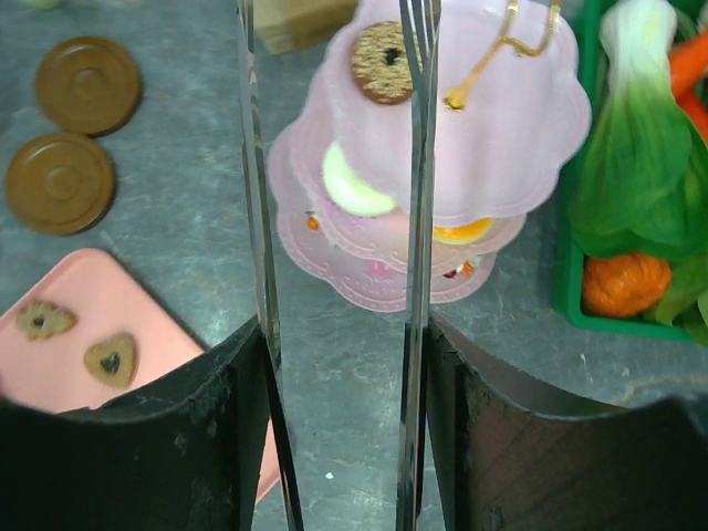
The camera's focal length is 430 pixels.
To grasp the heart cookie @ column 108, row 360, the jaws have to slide left.
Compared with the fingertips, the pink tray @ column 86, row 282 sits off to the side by 0.27 m to the left.
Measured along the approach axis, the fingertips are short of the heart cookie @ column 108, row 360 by 0.12 m.
